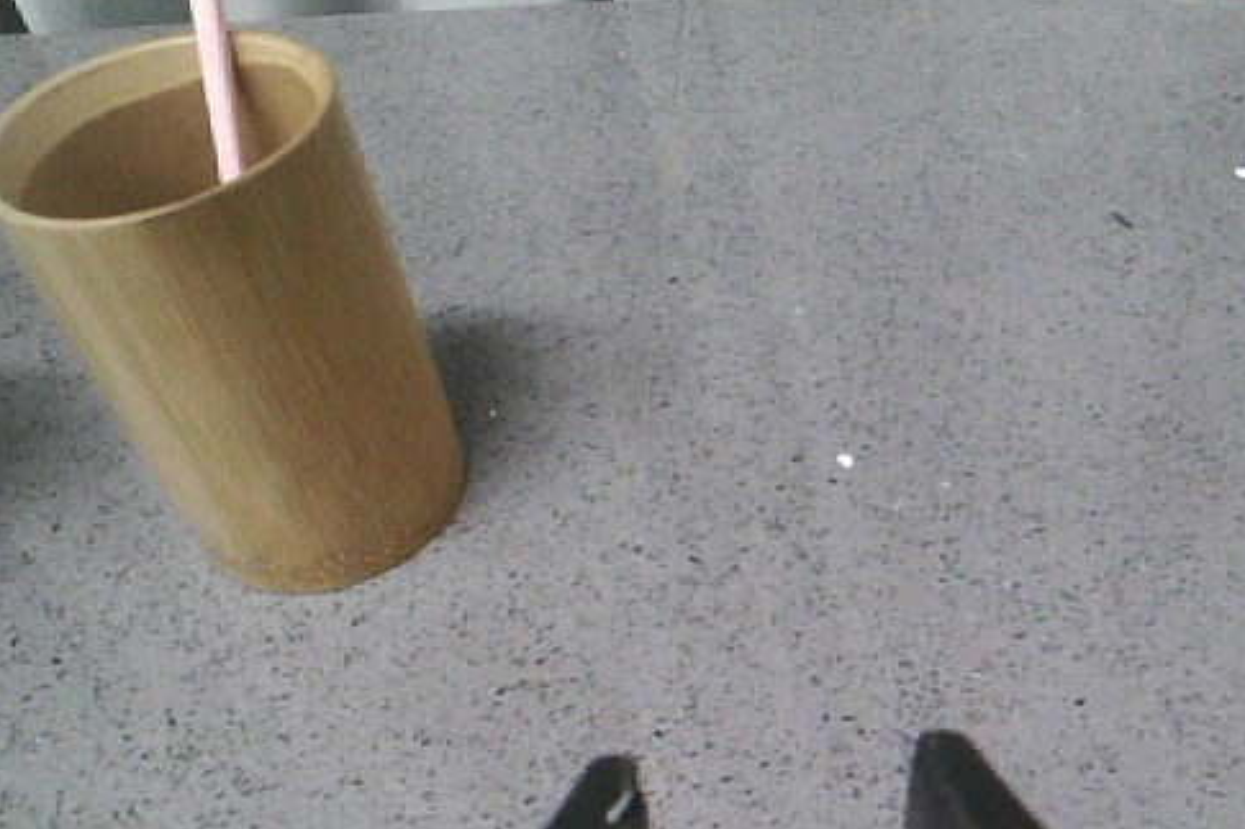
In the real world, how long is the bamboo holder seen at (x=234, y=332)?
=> Looks like 0.147 m.
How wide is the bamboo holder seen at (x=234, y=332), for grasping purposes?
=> Maybe 0.076 m.
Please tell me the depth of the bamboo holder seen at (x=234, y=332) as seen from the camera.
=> That's 0.288 m.
